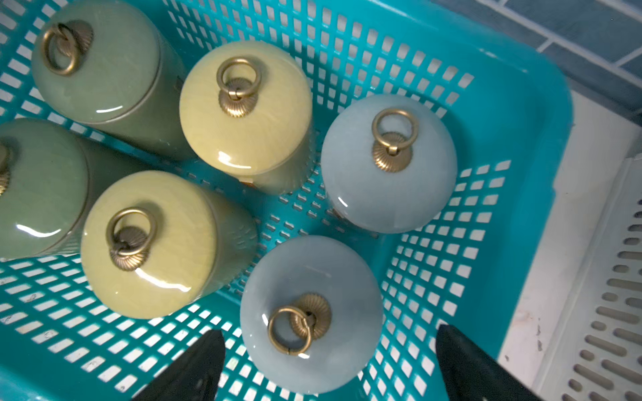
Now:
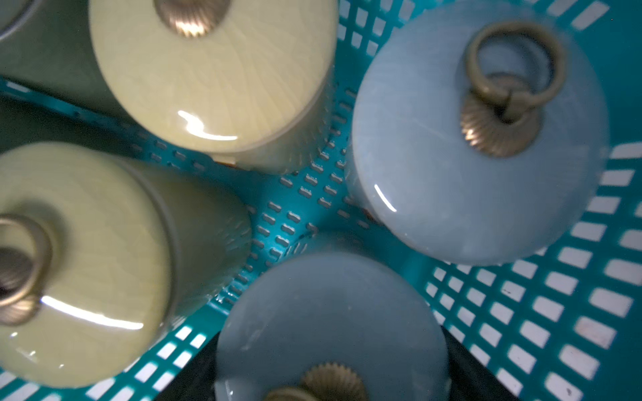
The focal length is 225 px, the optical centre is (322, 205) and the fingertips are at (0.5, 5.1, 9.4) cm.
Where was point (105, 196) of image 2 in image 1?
[184, 198]
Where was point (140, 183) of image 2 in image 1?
[200, 192]
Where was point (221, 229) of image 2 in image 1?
[234, 231]
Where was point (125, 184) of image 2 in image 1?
[193, 192]
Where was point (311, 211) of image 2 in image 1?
[302, 220]
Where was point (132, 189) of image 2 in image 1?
[197, 195]
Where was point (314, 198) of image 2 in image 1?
[304, 211]
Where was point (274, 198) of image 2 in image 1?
[274, 212]
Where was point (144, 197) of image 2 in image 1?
[203, 199]
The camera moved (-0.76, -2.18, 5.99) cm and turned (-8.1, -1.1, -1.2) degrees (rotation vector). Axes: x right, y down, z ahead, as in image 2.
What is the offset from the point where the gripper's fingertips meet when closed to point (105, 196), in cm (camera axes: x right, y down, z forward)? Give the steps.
In image 1: (184, 198)
Lens distortion: small
Corrected for the turn = (184, 198) rotated by (8.1, 1.1, 1.2) degrees = (188, 163)
Parallax in x = 188 - 105 = 83 px
Pixels from centre = 188 - 322 = -134 px
Depth = (focal length * move right - pixels from centre * move ahead) / parallax = (225 * (-0.76) - (-134) * 5.99) / 83 = (-171 - (-802.66)) / 83 = 631.66 / 83 = 7.6 cm
Right of the camera = (x - centre x) * depth / focal length = (105 - 322) * 7.6 / 225 = -7.3 cm
Down from the camera = (y - centre y) * depth / focal length = (196 - 205) * 7.6 / 225 = -0.3 cm
Offset = (right, down, depth) - fingertips = (-7.3, -0.3, 7.6) - (0.5, 5.1, 9.4) = (-7.8, -5.4, -1.8) cm
Between the fingers? no
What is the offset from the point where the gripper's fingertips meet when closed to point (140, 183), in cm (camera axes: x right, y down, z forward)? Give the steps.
In image 1: (200, 192)
Lens distortion: small
Corrected for the turn = (200, 192) rotated by (8.1, 1.1, 1.2) degrees = (204, 157)
Parallax in x = 204 - 140 = 64 px
Pixels from centre = 204 - 322 = -118 px
Depth = (focal length * move right - pixels from centre * move ahead) / parallax = (225 * (-0.76) - (-118) * 5.99) / 64 = (-171 - (-706.82)) / 64 = 535.82 / 64 = 8.4 cm
Right of the camera = (x - centre x) * depth / focal length = (140 - 322) * 8.4 / 225 = -6.8 cm
Down from the camera = (y - centre y) * depth / focal length = (183 - 205) * 8.4 / 225 = -0.8 cm
Offset = (right, down, depth) - fingertips = (-6.8, -0.8, 8.4) - (0.5, 5.1, 9.4) = (-7.3, -5.9, -1.0) cm
Between the fingers? no
